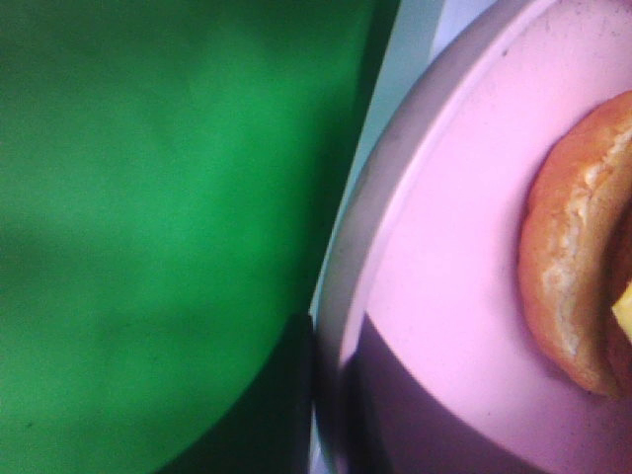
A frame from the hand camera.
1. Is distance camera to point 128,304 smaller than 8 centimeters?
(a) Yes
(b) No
b
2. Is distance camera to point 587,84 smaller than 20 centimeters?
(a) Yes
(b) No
a
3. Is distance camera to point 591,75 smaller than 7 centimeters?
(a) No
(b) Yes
a
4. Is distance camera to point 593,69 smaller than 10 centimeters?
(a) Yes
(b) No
b
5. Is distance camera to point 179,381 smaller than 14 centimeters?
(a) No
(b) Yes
a
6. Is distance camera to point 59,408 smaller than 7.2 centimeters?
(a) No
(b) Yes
a
